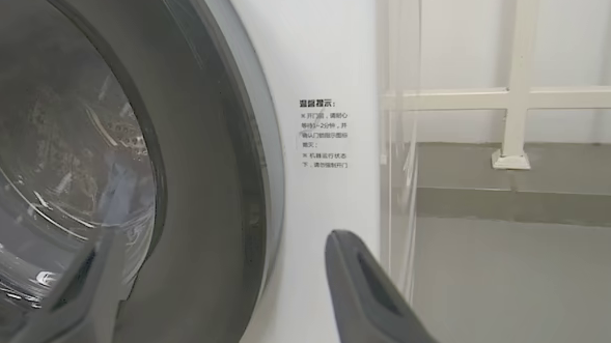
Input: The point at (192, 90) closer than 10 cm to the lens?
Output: no
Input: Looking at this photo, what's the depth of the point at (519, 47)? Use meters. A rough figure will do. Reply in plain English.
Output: Seen from the camera, the point at (519, 47) lies at a depth of 1.01 m.
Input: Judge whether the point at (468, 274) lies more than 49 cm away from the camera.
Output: yes
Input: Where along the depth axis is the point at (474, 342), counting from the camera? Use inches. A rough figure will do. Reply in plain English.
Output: Measured from the camera, the point at (474, 342) is 31 in away.
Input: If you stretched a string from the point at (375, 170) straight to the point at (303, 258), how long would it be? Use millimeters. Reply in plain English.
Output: The distance of the point at (375, 170) from the point at (303, 258) is about 83 mm.
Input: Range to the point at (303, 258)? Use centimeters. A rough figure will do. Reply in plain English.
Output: The range from the camera to the point at (303, 258) is 36 cm.
